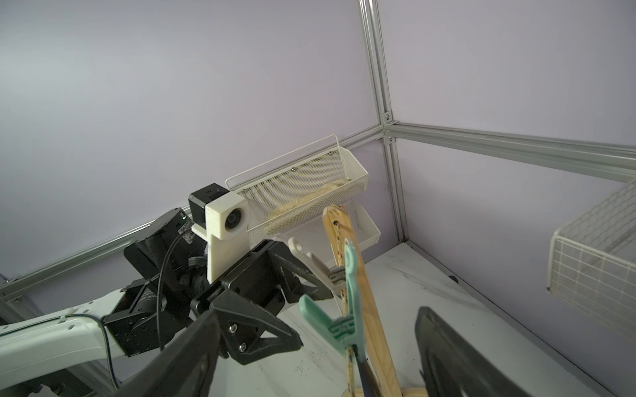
Compare the depth of pixel x=308, y=260 and pixel x=341, y=33. Which is farther? pixel x=341, y=33
Need depth of pixel x=263, y=316 from the camera. (in cm) 17.8
what is distance of pixel x=360, y=72 to the camera
(in cm) 60.8
What's the depth of pixel x=209, y=243 in this frame? (in cm) 20.0
Find the distance between pixel x=546, y=325 and the camera. (in cm) 44.4
Depth to pixel x=68, y=255, please. (in cm) 52.3
